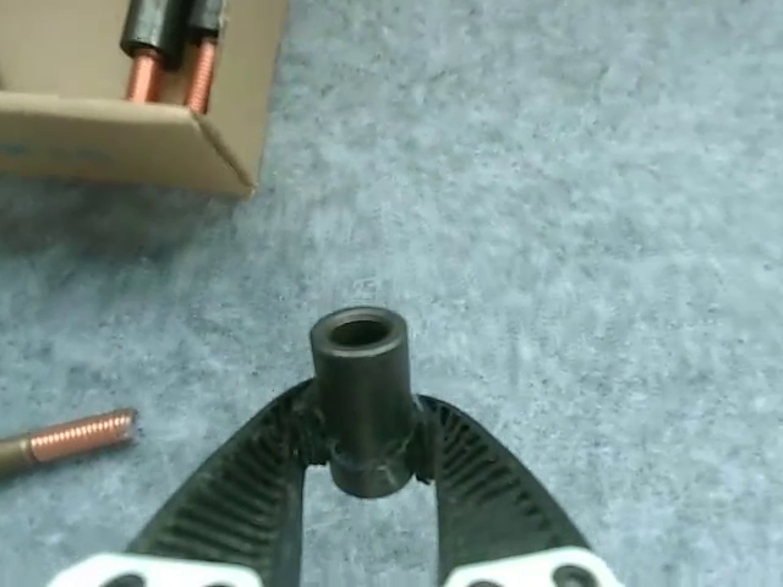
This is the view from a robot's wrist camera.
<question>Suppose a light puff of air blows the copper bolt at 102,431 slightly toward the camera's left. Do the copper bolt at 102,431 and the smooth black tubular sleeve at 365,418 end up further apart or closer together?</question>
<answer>further apart</answer>
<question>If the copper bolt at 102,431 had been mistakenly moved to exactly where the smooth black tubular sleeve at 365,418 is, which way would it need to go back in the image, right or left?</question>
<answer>left</answer>
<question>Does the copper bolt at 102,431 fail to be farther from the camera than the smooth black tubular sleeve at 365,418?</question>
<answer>no</answer>
